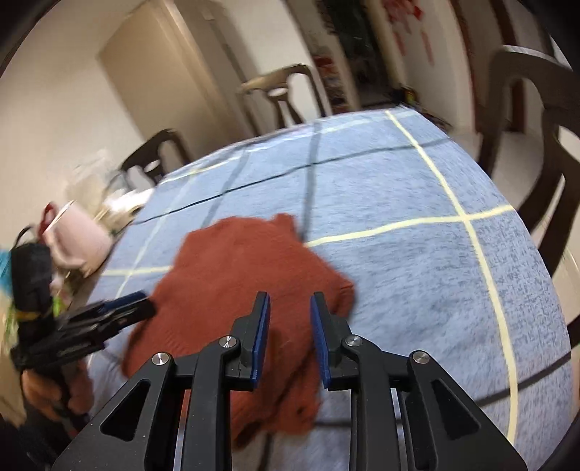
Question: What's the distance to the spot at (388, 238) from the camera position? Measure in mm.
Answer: 179

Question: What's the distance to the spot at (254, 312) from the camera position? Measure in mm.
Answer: 100

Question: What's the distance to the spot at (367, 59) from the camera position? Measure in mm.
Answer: 2538

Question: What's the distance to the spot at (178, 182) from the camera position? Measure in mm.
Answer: 534

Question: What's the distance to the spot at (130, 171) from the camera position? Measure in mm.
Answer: 837

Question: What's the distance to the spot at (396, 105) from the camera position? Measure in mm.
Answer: 2406

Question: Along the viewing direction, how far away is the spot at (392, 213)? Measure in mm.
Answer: 196

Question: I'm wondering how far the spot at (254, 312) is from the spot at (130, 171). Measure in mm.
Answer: 1112

